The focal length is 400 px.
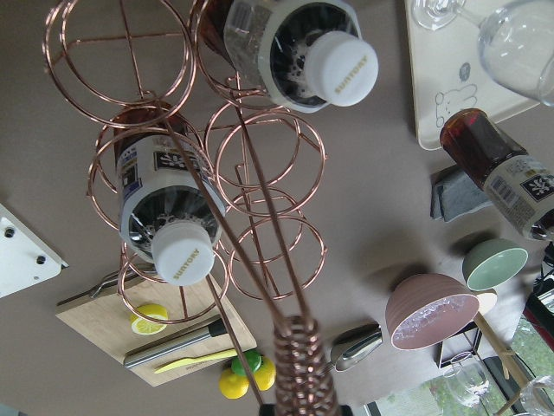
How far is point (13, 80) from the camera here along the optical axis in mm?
387

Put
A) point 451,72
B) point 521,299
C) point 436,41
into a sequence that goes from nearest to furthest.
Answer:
point 436,41 < point 451,72 < point 521,299

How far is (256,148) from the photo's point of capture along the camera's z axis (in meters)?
0.53

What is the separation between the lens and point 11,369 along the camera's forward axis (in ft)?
2.25

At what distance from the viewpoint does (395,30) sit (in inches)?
18.41

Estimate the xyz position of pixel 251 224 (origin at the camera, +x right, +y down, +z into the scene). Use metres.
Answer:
(-0.036, 0.020, 0.565)

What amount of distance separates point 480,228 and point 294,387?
75.5cm

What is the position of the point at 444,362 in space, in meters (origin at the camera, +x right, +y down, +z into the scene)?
(0.513, 0.468, 1.236)

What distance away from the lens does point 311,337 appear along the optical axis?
172 millimetres

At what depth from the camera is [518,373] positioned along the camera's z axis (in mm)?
853

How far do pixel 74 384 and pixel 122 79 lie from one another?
0.63 metres

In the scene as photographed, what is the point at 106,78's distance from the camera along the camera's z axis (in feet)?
1.35

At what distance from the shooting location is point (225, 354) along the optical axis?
0.81m

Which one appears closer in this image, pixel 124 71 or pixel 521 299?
pixel 124 71

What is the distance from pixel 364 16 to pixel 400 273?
54.7 cm

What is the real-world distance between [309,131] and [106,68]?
25.1 centimetres

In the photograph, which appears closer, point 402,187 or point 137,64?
point 137,64

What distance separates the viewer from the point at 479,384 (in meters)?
1.16

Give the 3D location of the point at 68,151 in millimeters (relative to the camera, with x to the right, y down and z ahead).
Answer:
(-235, -67, 452)

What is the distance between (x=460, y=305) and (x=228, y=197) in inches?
23.12

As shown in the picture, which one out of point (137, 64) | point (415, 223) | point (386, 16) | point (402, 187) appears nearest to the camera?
point (137, 64)

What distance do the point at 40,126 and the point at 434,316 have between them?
32.40 inches

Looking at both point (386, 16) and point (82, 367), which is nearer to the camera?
point (386, 16)
